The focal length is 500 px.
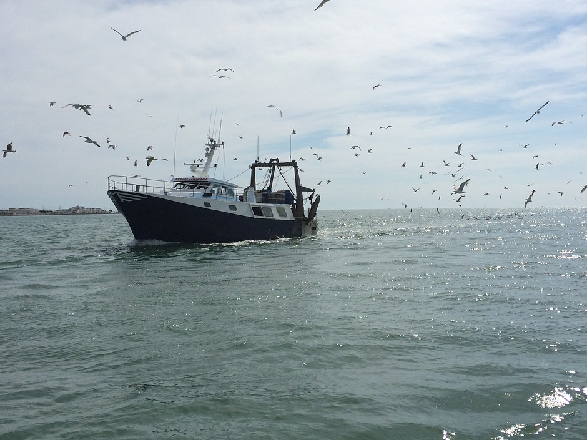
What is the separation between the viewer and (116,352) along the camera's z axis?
1013cm

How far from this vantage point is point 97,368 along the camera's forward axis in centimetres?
917

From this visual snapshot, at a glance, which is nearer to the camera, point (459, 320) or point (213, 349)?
point (213, 349)

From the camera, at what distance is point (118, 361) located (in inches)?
376

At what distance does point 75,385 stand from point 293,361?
3691 mm

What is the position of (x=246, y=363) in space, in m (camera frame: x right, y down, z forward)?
(-0.86, 2.63, 9.43)

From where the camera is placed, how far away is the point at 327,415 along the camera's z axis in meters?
7.10

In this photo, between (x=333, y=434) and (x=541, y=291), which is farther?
(x=541, y=291)

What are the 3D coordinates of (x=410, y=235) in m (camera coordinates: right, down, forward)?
(11.88, 1.58, 51.21)

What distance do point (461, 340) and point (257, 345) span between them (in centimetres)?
426

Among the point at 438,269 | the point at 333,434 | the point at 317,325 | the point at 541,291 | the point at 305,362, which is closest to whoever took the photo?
the point at 333,434

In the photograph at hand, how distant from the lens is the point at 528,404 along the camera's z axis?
7.41 meters

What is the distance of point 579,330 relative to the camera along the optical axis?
1149cm

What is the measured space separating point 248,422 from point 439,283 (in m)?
12.9

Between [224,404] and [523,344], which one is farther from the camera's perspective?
[523,344]

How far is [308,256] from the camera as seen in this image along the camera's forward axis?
1134 inches

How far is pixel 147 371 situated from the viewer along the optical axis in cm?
900

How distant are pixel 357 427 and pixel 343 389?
1.30m

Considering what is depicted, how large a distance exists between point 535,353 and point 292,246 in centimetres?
2610

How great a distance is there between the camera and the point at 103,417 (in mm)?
7132

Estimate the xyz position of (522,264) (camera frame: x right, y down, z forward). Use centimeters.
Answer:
(1113, 214, 2451)

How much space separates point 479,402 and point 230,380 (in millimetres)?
3899

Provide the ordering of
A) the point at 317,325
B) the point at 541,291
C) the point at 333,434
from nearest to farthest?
1. the point at 333,434
2. the point at 317,325
3. the point at 541,291
